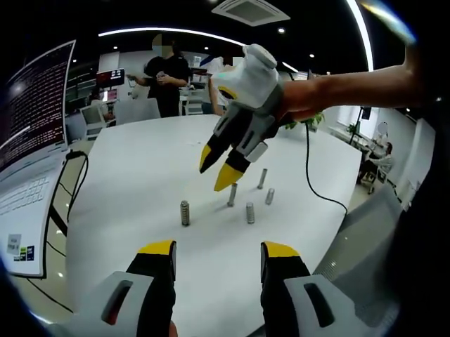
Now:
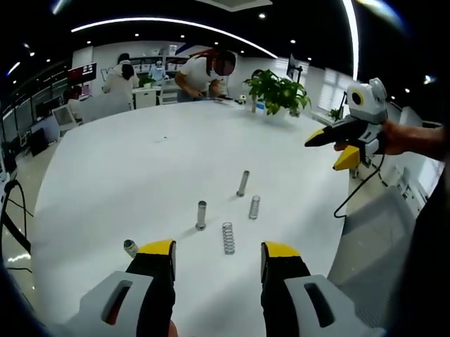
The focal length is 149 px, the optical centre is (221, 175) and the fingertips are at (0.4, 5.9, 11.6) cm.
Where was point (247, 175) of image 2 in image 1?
[265, 172]
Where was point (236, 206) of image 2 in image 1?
[255, 195]
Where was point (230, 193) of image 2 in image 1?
[252, 186]
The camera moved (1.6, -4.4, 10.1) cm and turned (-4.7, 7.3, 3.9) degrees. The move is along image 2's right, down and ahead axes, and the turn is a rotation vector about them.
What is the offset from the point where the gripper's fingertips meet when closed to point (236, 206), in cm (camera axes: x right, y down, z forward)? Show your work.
Same point in image 1: (255, 195)
Lens distortion: small
Without the rotation = (255, 195) rotated by (4.7, -7.3, -3.9) degrees = (236, 181)
Disparity in y = 181 - 206 = -25 px
Pixels from centre = 181 - 175 = 6 px
Depth = (focal length * move down - pixels from centre * move ahead) / disparity = (149 * (-4.4) - 6 * 10.1) / (-25) = (-655.6 - 60.6) / (-25) = -716.2 / (-25) = 28.6 cm
Right of the camera = (x - centre x) * depth / focal length = (236 - 221) * 28.6 / 149 = 2.9 cm
Down from the camera = (y - centre y) * depth / focal length = (206 - 175) * 28.6 / 149 = 6.0 cm
Offset = (right, down, depth) - fingertips = (2.9, 6.0, 28.6) - (0.4, 5.9, 11.6) = (2.5, 0.1, 17.0) cm
If I closed now, would that point be between the fingertips? no
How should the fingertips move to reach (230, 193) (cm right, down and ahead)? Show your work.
Same point in image 1: (252, 186)
Lens distortion: small
Without the rotation = (252, 186) rotated by (4.7, -7.3, -3.9) degrees = (233, 172)
Disparity in y = 172 - 193 = -21 px
Pixels from centre = 172 - 175 = -3 px
Depth = (focal length * move down - pixels from centre * move ahead) / disparity = (149 * (-4.4) - (-3) * 10.1) / (-21) = (-655.6 - (-30.3)) / (-21) = -625.3 / (-21) = 29.8 cm
Right of the camera = (x - centre x) * depth / focal length = (230 - 221) * 29.8 / 149 = 1.8 cm
Down from the camera = (y - centre y) * depth / focal length = (193 - 175) * 29.8 / 149 = 3.6 cm
Offset = (right, down, depth) - fingertips = (1.8, 3.6, 29.8) - (0.4, 5.9, 11.6) = (1.4, -2.3, 18.2) cm
If I closed now, would that point be between the fingertips? no
